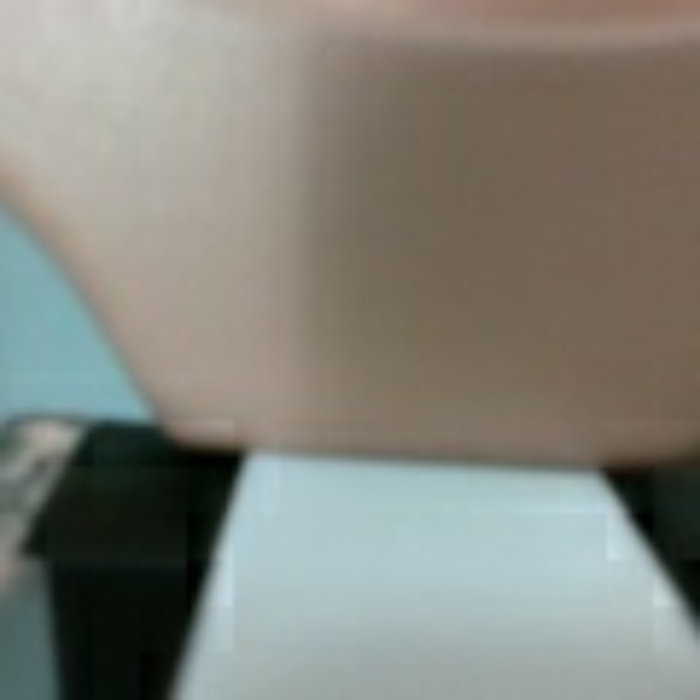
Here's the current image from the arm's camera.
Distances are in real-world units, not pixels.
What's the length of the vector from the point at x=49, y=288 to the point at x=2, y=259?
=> 0.7 inches
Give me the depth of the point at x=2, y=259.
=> 12.2 inches
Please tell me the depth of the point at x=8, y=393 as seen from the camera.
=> 12.2 inches
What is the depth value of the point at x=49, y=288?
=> 12.3 inches
